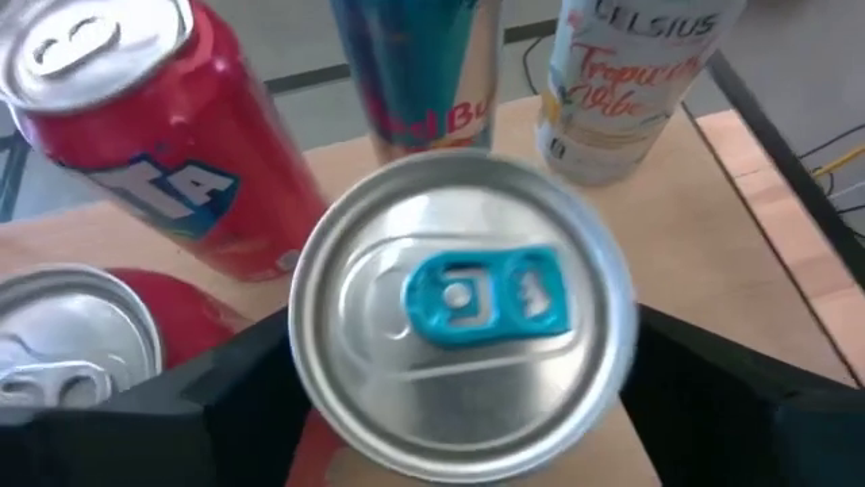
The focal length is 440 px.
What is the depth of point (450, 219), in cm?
8.3
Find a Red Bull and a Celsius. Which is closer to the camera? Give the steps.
Red Bull: at (412, 81), depth ≈ 13.2 cm
Celsius: at (622, 81), depth ≈ 15.8 cm
Comparison: 13.2 < 15.8
Answer: Red Bull
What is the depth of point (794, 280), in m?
0.20
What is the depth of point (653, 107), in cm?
17.0
